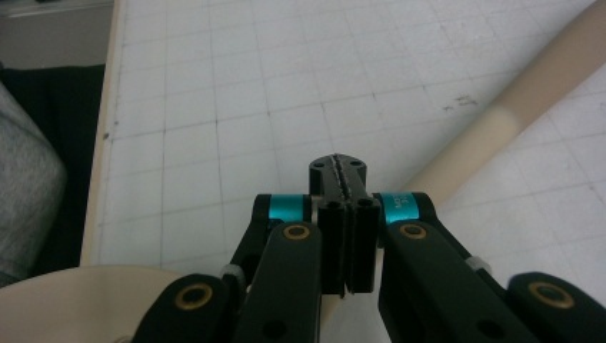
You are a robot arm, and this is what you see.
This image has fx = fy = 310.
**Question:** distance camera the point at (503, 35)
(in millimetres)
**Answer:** 155

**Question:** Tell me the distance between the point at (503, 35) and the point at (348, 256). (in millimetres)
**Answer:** 149

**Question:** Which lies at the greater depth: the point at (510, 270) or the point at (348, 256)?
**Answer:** point at (510, 270)

